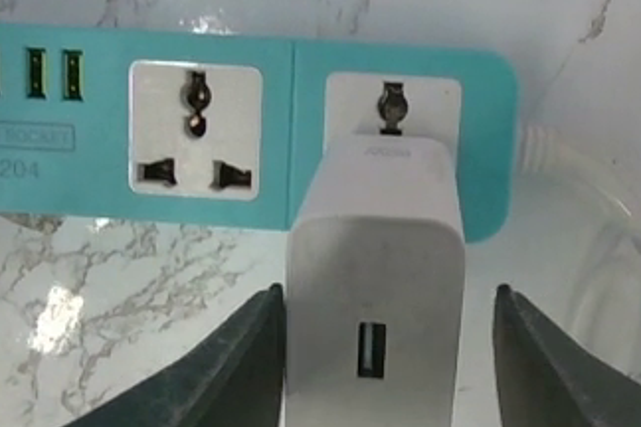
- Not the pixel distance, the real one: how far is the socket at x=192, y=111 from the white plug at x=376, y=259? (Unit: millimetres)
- around 83 mm
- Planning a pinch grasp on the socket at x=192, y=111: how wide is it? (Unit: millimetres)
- around 33 mm
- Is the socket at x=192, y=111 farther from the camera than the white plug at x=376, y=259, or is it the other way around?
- the socket
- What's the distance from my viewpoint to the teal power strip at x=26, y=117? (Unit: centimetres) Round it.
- around 20 cm
